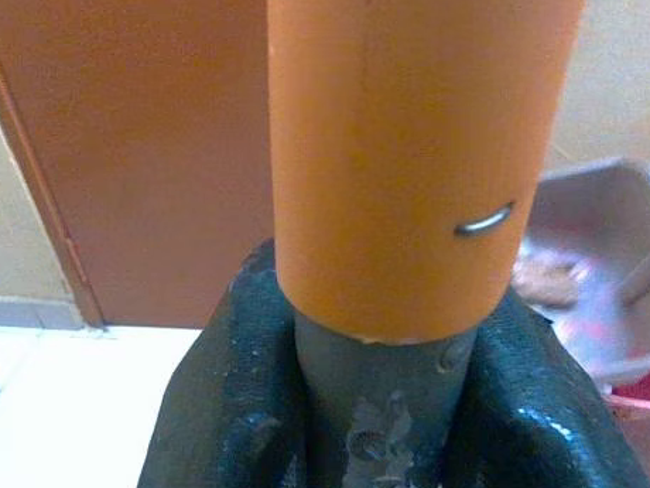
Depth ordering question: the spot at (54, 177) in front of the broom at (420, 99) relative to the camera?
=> no
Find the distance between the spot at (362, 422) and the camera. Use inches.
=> around 2.6 inches
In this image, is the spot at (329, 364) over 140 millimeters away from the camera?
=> no
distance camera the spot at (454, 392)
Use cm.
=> around 6.7 centimeters
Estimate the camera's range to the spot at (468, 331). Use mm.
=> around 62 millimeters
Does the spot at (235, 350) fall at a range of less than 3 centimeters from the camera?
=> no
